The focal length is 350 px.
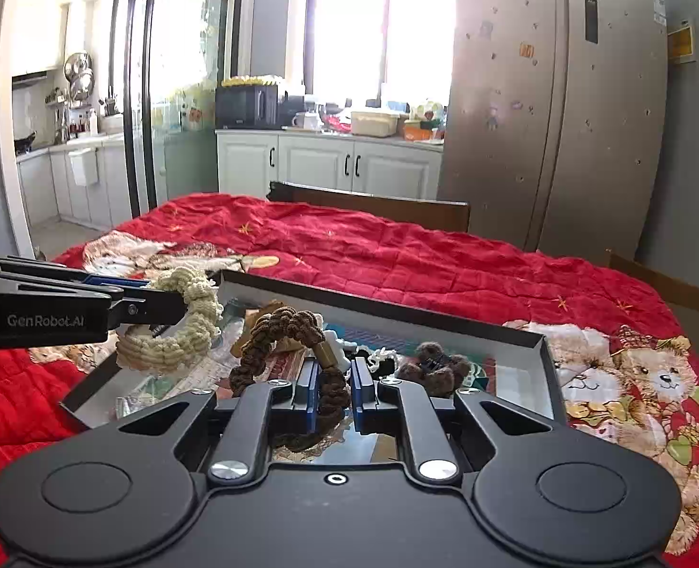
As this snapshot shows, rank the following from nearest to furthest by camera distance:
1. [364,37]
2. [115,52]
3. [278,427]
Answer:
[278,427]
[364,37]
[115,52]

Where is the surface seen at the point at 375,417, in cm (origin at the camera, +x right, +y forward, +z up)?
(0.8, 9.9, -3.9)

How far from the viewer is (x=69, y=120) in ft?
8.383

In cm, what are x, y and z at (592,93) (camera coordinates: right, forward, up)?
(92.5, 95.7, 70.9)

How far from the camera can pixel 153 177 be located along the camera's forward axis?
171.8 cm

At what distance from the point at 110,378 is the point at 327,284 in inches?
10.23

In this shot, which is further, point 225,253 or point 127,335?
point 225,253

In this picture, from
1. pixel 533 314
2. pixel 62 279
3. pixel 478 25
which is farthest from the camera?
pixel 478 25

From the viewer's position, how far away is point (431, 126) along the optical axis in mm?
1710

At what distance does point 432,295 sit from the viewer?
0.405m

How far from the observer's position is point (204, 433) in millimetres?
74

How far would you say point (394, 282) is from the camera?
428mm

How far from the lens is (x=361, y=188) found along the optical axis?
71.69 inches

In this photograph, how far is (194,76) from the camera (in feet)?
5.959

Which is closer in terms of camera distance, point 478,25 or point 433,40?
point 478,25

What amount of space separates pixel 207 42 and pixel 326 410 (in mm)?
2492

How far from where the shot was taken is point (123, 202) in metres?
2.218

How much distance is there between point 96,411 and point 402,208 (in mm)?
683

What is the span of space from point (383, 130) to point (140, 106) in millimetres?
1335

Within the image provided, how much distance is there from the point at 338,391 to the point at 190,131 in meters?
2.261

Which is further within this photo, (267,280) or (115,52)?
(115,52)

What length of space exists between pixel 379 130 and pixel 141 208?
4.593ft

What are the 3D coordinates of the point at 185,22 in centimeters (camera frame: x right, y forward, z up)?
(-99.7, 157.7, 162.6)
